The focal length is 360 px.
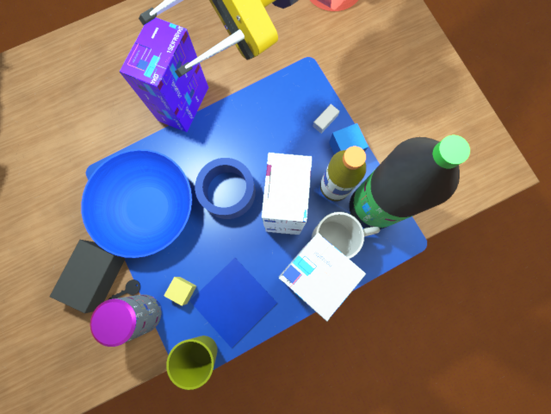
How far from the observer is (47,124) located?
69.7 cm

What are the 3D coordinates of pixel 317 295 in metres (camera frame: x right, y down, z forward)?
(0.048, 0.102, 0.413)

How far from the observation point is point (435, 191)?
403mm

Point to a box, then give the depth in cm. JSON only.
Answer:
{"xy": [286, 193], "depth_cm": 49.4}

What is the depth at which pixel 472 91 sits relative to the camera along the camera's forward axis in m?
0.70

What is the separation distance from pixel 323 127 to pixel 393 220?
0.23 meters

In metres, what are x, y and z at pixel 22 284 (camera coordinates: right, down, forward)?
(-0.453, 0.138, 0.642)

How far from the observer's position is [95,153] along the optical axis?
2.248 feet

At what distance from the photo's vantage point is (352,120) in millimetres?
692

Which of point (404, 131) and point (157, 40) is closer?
point (157, 40)

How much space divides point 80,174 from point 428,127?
670 millimetres

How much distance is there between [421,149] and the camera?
394 millimetres

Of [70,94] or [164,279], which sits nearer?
[164,279]

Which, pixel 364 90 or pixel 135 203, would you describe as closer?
pixel 135 203

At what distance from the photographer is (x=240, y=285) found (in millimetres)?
634

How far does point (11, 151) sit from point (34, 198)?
10.8 cm

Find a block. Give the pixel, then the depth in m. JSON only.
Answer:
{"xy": [180, 291], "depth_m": 0.602}

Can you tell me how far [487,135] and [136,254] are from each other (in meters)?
0.68

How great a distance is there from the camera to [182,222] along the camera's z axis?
24.66 inches
